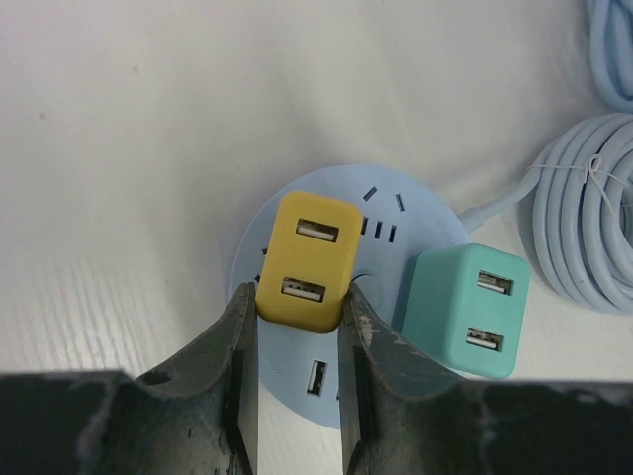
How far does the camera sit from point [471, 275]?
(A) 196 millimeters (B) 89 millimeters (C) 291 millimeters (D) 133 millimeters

D

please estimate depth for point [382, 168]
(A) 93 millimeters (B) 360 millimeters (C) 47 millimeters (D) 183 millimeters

D

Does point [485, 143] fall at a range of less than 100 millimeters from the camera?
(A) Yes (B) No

B

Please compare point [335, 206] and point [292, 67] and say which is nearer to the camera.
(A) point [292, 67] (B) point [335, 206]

B

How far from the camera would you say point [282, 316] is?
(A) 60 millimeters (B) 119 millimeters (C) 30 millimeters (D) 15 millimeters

B

